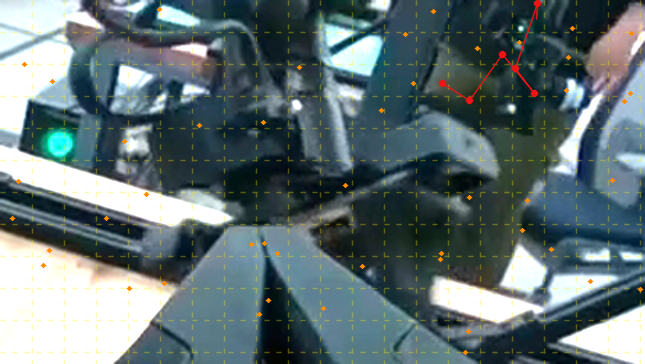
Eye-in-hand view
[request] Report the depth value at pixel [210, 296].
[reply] 0.3ft
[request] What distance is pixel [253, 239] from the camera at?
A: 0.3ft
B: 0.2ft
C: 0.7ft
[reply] A
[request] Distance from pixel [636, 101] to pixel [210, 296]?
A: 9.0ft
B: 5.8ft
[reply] A
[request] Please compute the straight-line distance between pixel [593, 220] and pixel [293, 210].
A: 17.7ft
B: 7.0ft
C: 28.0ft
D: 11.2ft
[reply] B
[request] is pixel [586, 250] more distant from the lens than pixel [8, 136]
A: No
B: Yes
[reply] A
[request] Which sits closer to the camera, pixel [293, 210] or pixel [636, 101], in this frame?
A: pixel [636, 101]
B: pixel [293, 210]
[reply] B
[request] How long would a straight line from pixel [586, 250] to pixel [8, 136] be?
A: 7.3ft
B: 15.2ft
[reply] A
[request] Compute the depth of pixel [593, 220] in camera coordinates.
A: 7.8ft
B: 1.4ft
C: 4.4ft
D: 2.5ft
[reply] A
